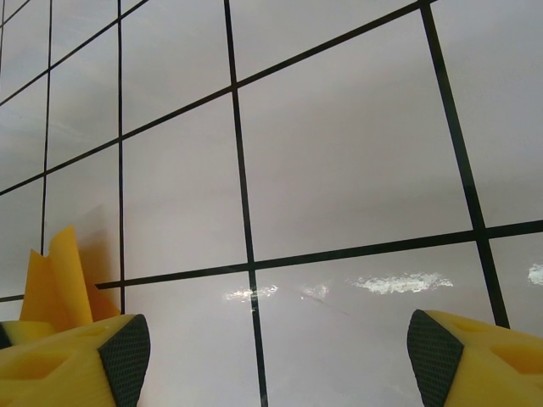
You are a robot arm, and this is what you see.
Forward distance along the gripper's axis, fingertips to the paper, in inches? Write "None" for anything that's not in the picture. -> Looks like 4.6 inches.
